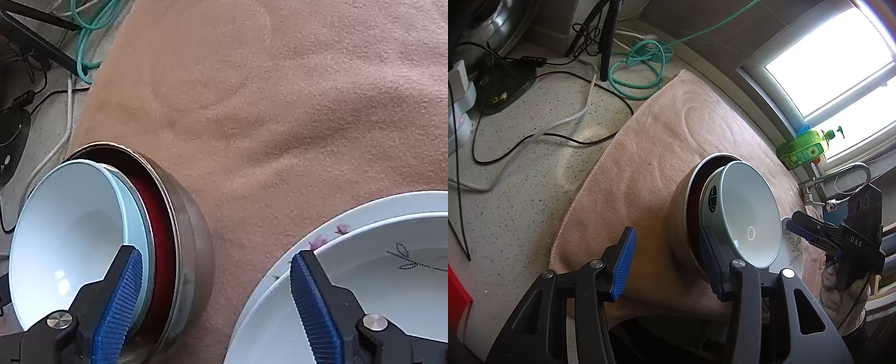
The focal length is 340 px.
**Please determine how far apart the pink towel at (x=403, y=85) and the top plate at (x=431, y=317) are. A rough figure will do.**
Approximately 5 inches

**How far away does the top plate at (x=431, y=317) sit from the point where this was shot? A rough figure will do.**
Approximately 5 inches

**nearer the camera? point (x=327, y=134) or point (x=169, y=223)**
Point (x=169, y=223)

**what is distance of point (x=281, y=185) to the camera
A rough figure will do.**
Approximately 8 inches

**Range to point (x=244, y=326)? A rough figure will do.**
Approximately 5 inches

